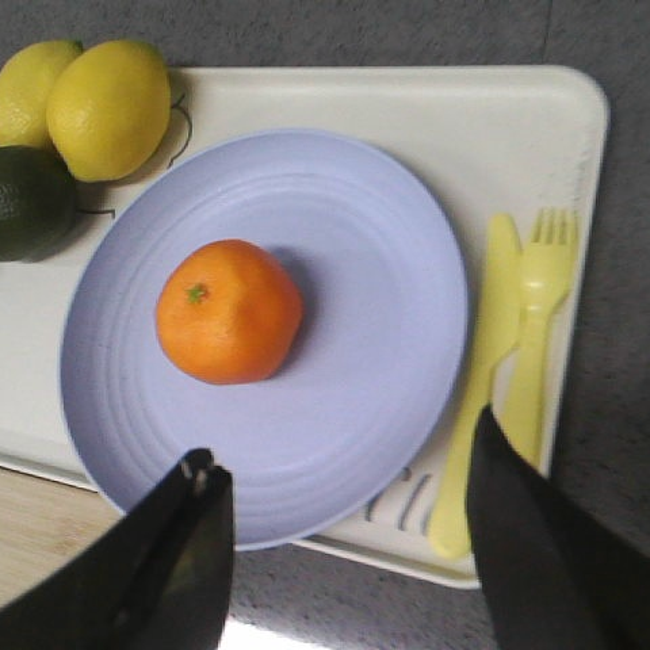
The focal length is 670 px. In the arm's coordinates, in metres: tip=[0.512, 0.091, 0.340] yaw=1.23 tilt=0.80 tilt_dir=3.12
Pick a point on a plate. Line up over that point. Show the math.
Plate: pixel (313, 439)
Going straight down, the gripper lands at: (496, 547)
Offset right in the image ~ -0.084 m
Offset up in the image ~ 0.053 m
Image right, in the arm's axes = (cos(yaw), sin(yaw)) = (cos(1.23), sin(1.23)) = (0.334, 0.942)
Image up, in the arm's axes = (-sin(yaw), cos(yaw)) = (-0.942, 0.334)
Move = offset right * image right + offset up * image up = -0.084 * (0.334, 0.942) + 0.053 * (-0.942, 0.334) = (-0.078, -0.061) m
Target = tip + move = (0.512, 0.091) + (-0.078, -0.061) = (0.434, 0.030) m
Length of the move = sqrt((-0.078)**2 + (-0.061)**2) = 0.099 m
Lined up before moving (within 0.02 m)? 0.099 >= 0.02, so no
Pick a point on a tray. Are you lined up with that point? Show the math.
Tray: pixel (505, 138)
Going straight down, the gripper lands at: (496, 547)
Offset right in the image ~ 0.029 m
Offset up in the image ~ 0.202 m
Image right, in the arm's axes = (cos(yaw), sin(yaw)) = (cos(1.23), sin(1.23)) = (0.334, 0.942)
Image up, in the arm's axes = (-sin(yaw), cos(yaw)) = (-0.942, 0.334)
Move = offset right * image right + offset up * image up = 0.029 * (0.334, 0.942) + 0.202 * (-0.942, 0.334) = (-0.181, 0.095) m
Target = tip + move = (0.512, 0.091) + (-0.181, 0.095) = (0.331, 0.186) m
Length of the move = sqrt((-0.181)**2 + 0.095**2) = 0.204 m
Lined up (within 0.02 m)? 0.204 >= 0.02, so no
